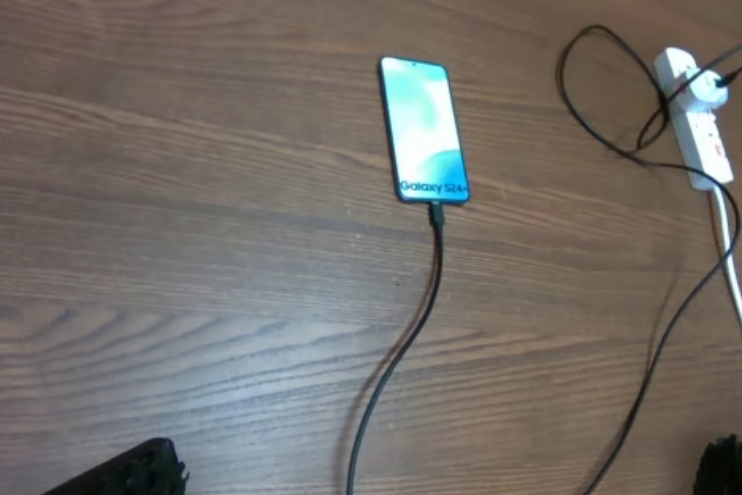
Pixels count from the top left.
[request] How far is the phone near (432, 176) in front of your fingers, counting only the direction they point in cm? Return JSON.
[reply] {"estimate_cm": 42}
